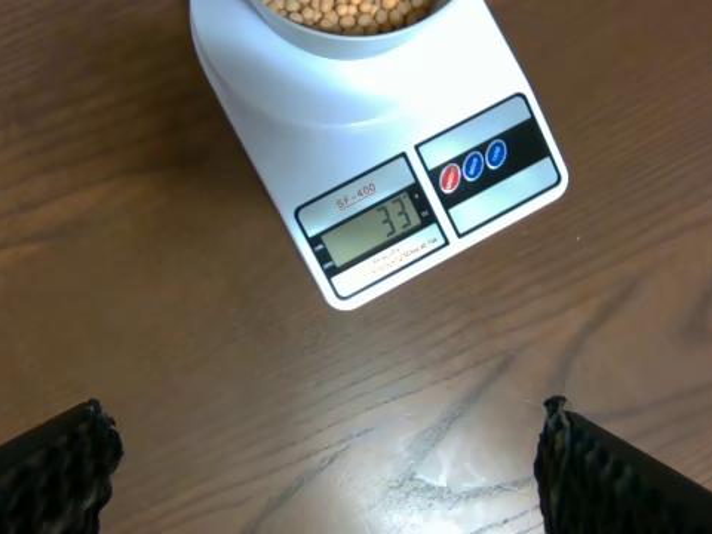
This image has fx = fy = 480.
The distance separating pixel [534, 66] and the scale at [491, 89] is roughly 0.047 m.
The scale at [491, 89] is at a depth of 0.263 m.
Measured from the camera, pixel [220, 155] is 0.269 m away.
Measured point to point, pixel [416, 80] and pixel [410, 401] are 0.174 m apart.
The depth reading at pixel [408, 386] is 0.275 m.
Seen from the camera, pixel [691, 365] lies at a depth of 0.292 m.
